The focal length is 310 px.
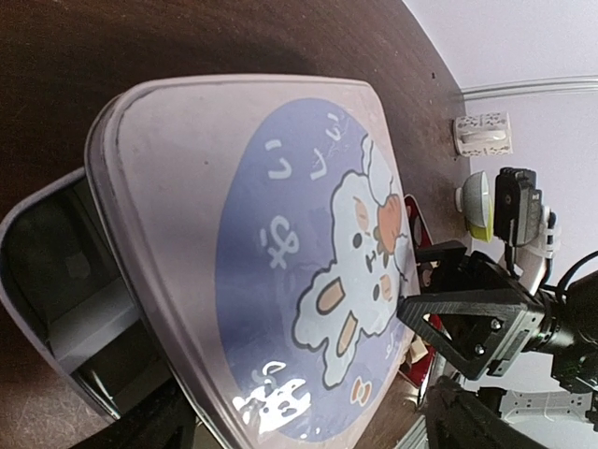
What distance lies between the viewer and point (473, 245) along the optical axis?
2.442 feet

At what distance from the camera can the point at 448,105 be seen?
1.888 ft

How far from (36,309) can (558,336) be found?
0.344 metres

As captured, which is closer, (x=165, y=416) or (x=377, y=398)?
(x=165, y=416)

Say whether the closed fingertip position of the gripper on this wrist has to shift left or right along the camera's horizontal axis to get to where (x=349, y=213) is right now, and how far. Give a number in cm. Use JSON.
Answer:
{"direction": "right", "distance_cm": 1.8}

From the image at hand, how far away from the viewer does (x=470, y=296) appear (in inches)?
6.79

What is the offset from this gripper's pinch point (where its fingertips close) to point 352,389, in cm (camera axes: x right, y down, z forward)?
(2.1, 2.3, 4.7)

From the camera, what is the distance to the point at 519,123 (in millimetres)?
682

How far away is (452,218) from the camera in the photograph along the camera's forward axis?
1.817ft

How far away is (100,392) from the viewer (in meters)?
0.109

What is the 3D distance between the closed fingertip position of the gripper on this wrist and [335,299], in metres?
0.044

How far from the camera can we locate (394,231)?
186mm

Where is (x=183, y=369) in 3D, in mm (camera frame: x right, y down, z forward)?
(-33, 36, 74)

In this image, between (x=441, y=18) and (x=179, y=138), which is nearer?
(x=179, y=138)

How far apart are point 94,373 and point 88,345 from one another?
60 millimetres

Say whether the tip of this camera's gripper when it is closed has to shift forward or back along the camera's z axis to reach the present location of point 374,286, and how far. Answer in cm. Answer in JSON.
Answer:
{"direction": "forward", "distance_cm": 6.5}

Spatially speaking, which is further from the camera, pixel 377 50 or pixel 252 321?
pixel 377 50

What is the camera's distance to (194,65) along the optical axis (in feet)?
0.484

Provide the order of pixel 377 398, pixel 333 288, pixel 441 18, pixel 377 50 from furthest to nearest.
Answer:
pixel 441 18 → pixel 377 50 → pixel 377 398 → pixel 333 288

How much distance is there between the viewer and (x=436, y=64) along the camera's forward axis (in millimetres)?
524

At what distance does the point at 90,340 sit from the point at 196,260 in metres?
0.040

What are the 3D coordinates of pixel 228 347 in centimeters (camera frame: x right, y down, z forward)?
(-2.2, 3.2, 8.3)

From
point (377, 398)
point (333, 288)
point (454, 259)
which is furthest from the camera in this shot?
point (454, 259)

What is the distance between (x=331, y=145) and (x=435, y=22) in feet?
1.860

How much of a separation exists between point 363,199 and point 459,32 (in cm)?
59.6

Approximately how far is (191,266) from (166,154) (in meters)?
0.029

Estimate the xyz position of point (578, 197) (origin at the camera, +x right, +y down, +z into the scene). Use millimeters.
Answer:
(680, -89, 581)
